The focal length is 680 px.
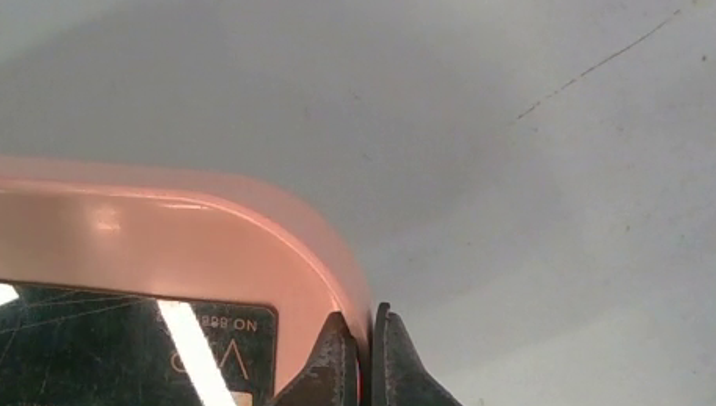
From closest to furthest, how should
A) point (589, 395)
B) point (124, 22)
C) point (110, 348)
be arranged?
1. point (110, 348)
2. point (124, 22)
3. point (589, 395)

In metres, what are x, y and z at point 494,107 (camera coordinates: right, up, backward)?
(0.045, 0.031, -0.224)

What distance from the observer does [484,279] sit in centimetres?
22.9

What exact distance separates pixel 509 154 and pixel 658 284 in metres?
0.071

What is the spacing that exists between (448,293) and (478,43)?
0.083 m

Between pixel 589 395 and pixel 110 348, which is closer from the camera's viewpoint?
pixel 110 348

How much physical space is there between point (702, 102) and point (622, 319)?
0.257 ft

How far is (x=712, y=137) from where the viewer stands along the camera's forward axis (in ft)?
0.750

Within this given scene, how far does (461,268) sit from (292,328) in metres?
0.085

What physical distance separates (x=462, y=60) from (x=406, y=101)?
2.2cm

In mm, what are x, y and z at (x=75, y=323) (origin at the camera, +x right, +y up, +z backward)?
(-69, -30, -165)

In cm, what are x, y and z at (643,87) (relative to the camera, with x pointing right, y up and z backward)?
(9.5, 3.8, -22.6)

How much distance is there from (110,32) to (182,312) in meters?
0.101

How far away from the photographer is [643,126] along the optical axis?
8.93 inches

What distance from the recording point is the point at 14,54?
214 mm

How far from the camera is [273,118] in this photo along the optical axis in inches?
8.67

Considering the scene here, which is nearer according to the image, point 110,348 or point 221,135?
point 110,348

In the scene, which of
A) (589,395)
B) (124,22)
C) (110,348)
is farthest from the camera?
(589,395)

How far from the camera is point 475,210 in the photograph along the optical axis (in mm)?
227

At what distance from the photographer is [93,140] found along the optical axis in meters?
0.218

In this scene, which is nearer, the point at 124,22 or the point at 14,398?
the point at 14,398

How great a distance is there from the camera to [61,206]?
0.161 metres

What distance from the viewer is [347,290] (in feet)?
0.465
